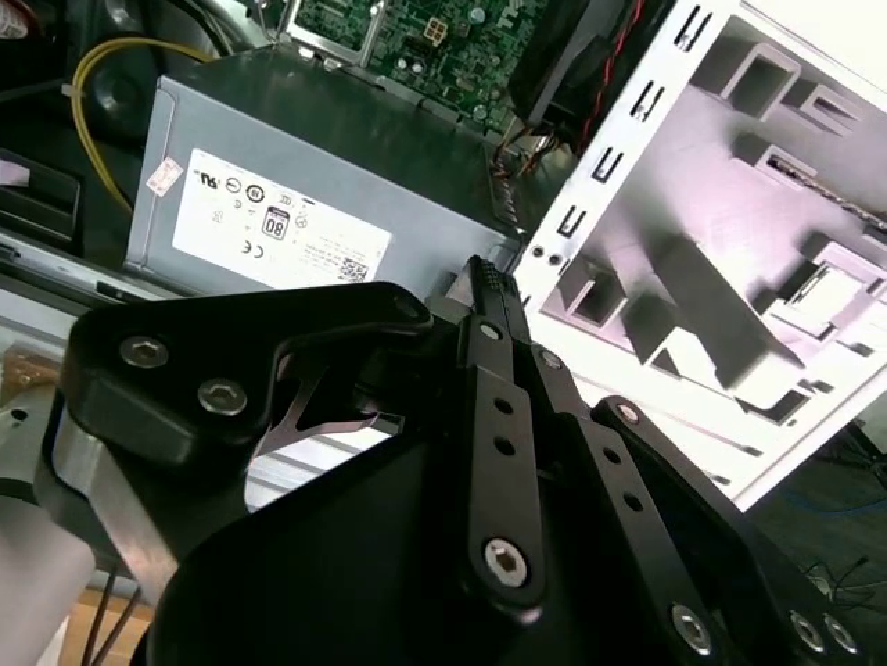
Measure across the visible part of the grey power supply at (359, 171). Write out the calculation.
Real size ≈ 14.9 cm
Edge pixels: (143, 168), (486, 173)
Size in the image = √((486 − 143)² + (173 − 168)²) = 343 px
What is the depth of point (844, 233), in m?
0.361
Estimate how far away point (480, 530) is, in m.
0.066
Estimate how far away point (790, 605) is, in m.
0.079
